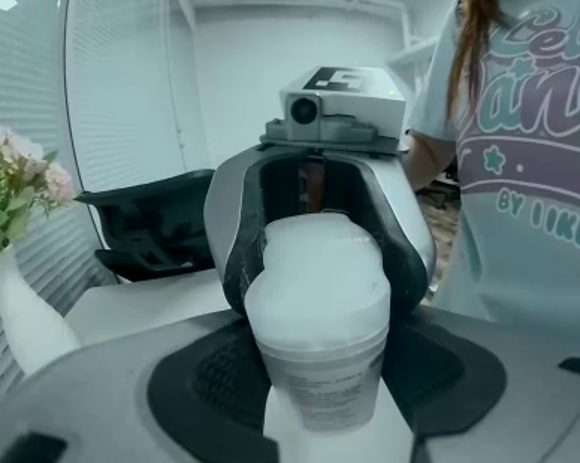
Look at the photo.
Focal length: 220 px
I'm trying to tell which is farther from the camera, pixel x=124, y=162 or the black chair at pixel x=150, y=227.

pixel x=124, y=162

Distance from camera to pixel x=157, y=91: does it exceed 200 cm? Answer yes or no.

no

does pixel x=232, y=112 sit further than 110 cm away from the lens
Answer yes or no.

yes

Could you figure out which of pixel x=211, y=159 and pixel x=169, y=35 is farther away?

pixel x=211, y=159

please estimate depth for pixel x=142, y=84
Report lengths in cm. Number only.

87

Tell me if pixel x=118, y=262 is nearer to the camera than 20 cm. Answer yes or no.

no

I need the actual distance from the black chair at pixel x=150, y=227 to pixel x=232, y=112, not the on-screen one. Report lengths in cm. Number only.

250

